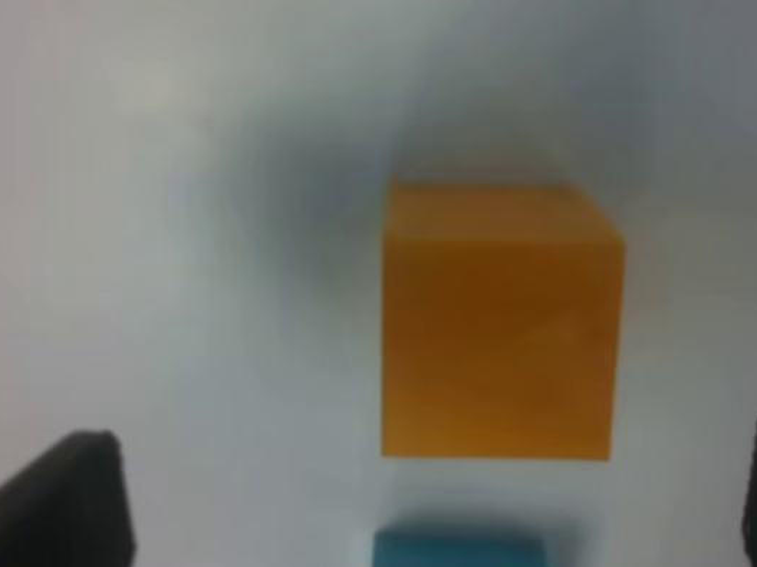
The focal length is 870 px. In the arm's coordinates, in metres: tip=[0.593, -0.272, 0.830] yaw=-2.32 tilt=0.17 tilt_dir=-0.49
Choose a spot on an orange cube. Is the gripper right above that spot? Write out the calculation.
Orange cube: pixel (502, 283)
Where the gripper would land: (417, 368)
Error right in the image: about 0.014 m
Error up in the image: about 0.016 m
Image right, in the arm's axes = (cos(yaw), sin(yaw)) = (cos(-2.32), sin(-2.32)) = (-0.681, -0.732)
Image up, in the arm's axes = (-sin(yaw), cos(yaw)) = (0.732, -0.681)
Move = error right * image right + error up * image up = 0.014 * (-0.681, -0.732) + 0.016 * (0.732, -0.681) = (0.002, -0.021) m
Goal = tip + move = (0.593, -0.272) + (0.002, -0.021) = (0.595, -0.293) m
Length of the move = sqrt(0.002^2 + (-0.021)^2) = 0.021 m
Lined up (within 0.02 m)? 0.021 >= 0.02, so no
